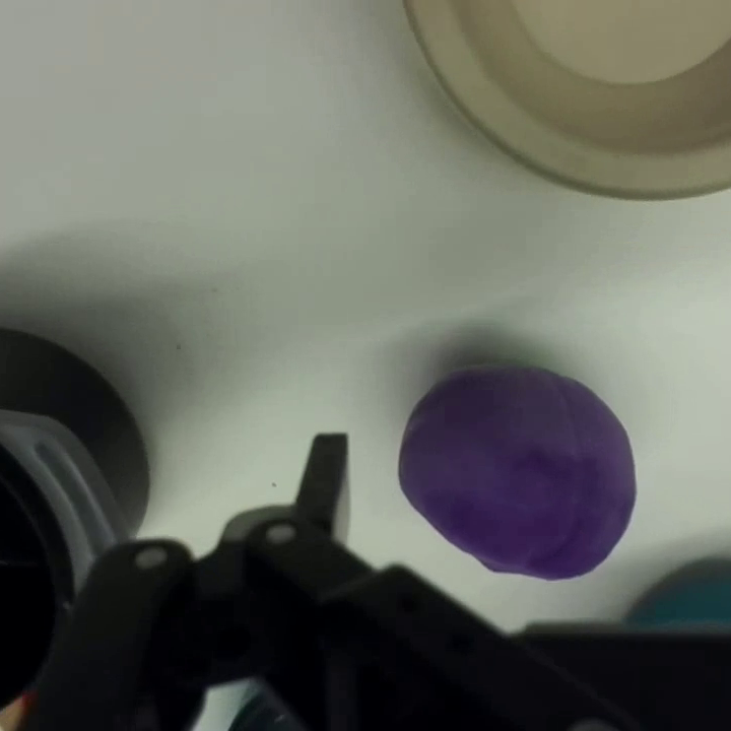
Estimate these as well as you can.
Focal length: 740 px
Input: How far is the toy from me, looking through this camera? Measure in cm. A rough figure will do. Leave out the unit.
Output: 22
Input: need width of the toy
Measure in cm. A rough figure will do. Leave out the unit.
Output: 8
